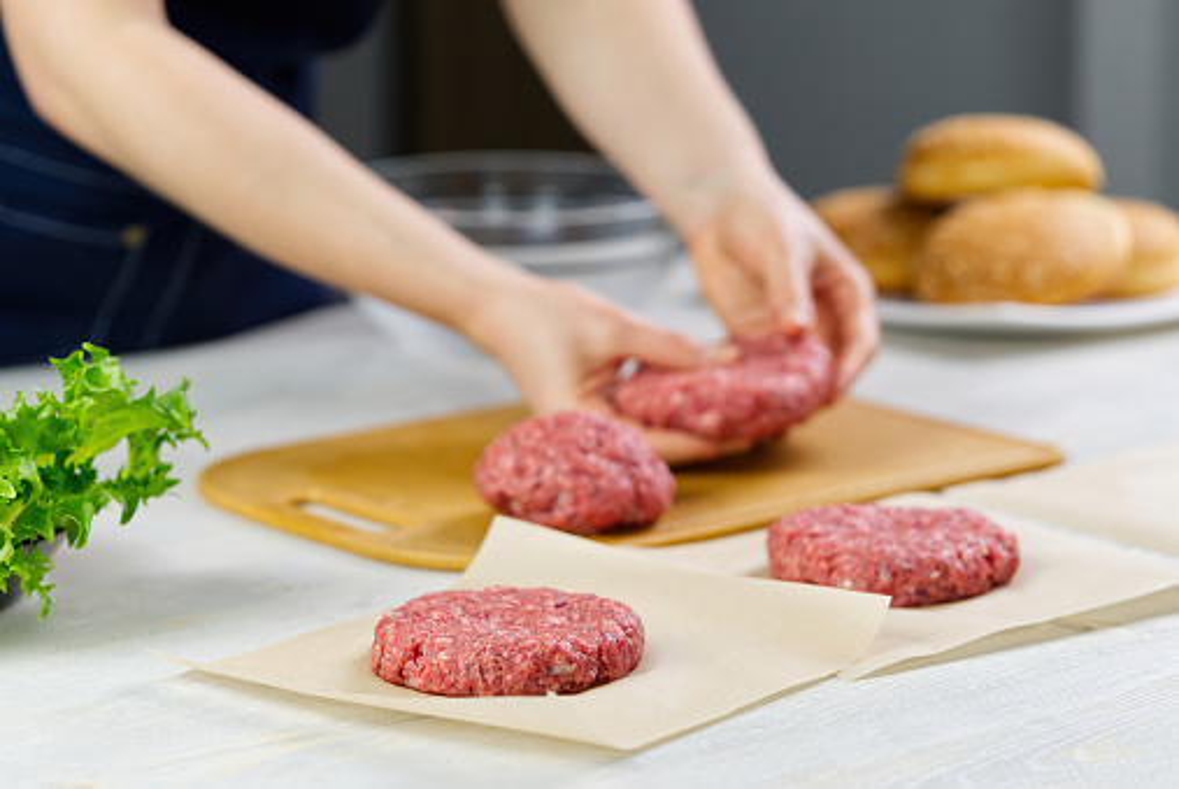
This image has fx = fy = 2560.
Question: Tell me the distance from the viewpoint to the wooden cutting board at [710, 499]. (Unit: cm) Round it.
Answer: around 121 cm

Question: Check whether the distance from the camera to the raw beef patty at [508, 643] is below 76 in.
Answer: yep

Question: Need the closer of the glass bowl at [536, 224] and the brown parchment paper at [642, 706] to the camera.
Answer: the brown parchment paper

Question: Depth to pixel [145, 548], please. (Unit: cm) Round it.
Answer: around 114 cm

